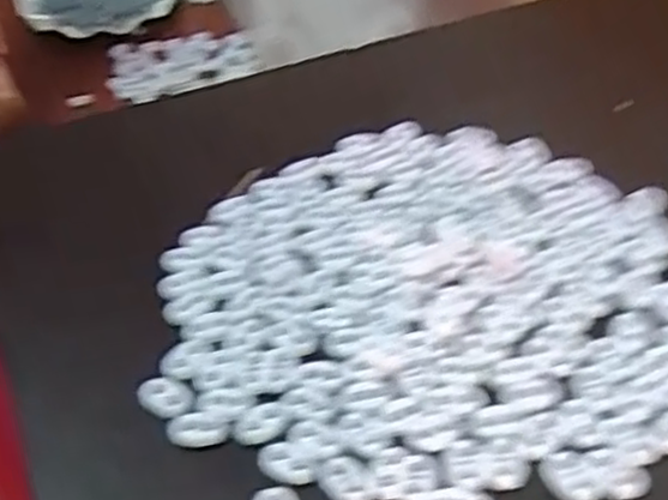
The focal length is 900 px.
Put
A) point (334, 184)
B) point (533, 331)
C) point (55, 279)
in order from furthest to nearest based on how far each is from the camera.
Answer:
point (55, 279)
point (334, 184)
point (533, 331)

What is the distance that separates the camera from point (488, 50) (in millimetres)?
626

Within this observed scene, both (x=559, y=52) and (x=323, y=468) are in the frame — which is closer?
(x=323, y=468)

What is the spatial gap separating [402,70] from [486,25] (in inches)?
2.45

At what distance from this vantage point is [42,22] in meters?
1.019

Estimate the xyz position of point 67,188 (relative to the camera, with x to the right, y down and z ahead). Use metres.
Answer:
(-0.221, -0.051, 0.732)

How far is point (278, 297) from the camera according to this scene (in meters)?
0.436

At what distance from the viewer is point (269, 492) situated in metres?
0.364

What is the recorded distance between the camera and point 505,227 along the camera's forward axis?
18.41 inches

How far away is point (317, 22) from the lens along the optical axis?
991 mm

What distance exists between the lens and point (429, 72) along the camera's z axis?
0.632m

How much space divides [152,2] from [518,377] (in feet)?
2.588

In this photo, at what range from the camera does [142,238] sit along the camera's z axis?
791 mm

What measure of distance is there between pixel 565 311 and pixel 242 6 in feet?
2.402

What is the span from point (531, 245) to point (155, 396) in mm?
200

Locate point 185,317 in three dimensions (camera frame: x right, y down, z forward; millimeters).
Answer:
(-72, 32, 429)

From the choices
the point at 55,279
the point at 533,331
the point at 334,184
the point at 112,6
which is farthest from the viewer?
the point at 112,6

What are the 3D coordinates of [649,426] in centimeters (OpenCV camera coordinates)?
(13.1, 7.3, 38.9)

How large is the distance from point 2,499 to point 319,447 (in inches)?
33.74

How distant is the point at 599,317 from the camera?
1.409 ft

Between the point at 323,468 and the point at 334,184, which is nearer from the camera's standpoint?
the point at 323,468

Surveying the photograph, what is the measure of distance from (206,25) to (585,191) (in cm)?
62.9

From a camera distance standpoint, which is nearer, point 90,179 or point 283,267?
point 283,267
